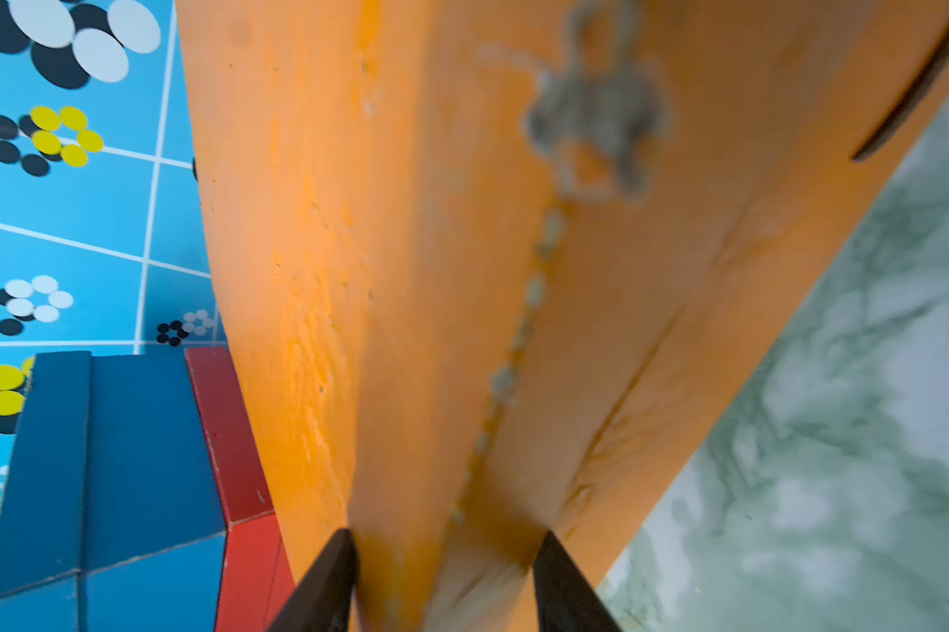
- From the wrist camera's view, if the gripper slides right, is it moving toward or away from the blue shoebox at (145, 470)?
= away from
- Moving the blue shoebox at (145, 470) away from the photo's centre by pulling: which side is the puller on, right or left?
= left
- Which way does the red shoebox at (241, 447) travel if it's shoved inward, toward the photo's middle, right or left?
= right
